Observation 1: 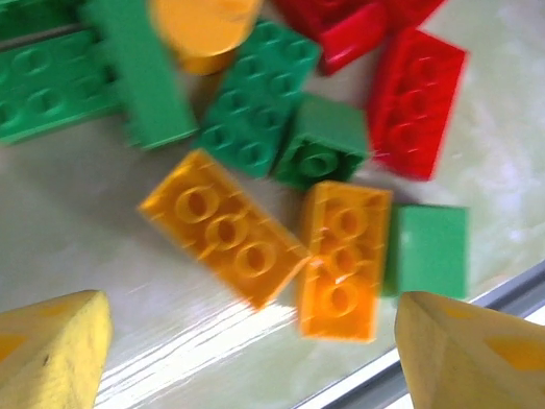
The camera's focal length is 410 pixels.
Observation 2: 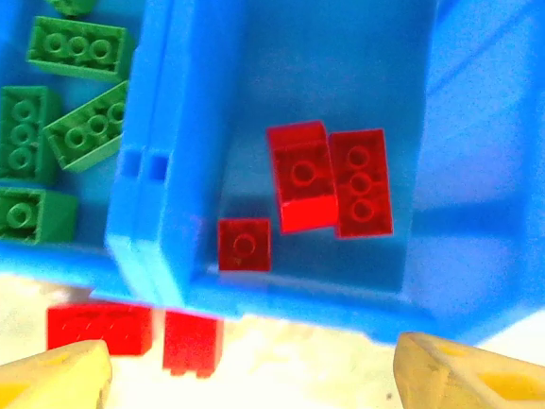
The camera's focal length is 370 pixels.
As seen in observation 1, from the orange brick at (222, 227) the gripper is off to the right.
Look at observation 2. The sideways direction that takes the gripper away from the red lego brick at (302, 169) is left.
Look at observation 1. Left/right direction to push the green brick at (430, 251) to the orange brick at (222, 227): left.
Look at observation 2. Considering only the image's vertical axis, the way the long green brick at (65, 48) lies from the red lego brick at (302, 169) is up.
